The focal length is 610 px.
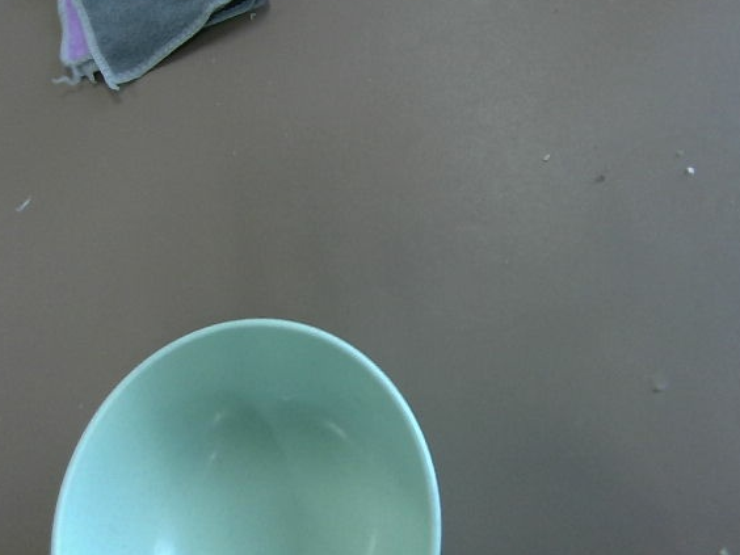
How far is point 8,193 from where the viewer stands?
34.7 cm

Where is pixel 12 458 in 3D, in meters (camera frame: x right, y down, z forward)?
(-0.168, 0.085, 0.290)

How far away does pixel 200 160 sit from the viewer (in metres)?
0.324

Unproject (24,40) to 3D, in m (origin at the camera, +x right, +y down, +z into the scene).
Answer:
(-0.221, -0.152, 0.387)

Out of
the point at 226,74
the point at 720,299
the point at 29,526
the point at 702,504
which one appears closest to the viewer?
the point at 702,504

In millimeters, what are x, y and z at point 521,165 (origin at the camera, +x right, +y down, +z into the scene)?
(70, -52, 279)

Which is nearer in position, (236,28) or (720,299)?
(720,299)

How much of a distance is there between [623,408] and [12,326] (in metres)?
0.295

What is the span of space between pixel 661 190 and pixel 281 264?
6.89 inches

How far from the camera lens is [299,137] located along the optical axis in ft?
1.030

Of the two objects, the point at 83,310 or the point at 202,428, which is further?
the point at 83,310

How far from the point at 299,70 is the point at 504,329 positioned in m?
0.181

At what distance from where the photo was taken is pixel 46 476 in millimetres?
283

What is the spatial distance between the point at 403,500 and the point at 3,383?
21.0cm

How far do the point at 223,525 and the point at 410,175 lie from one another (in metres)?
0.175

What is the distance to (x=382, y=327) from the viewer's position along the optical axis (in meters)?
0.269

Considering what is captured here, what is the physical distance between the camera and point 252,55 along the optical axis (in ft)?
1.114

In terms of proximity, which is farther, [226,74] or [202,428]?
[226,74]

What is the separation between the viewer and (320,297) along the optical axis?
281 mm

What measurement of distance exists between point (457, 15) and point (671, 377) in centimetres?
20.8

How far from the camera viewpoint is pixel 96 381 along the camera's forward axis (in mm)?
294

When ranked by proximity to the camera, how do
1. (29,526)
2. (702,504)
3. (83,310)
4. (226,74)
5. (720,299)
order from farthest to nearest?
(226,74), (83,310), (29,526), (720,299), (702,504)

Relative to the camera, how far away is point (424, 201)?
0.935 feet
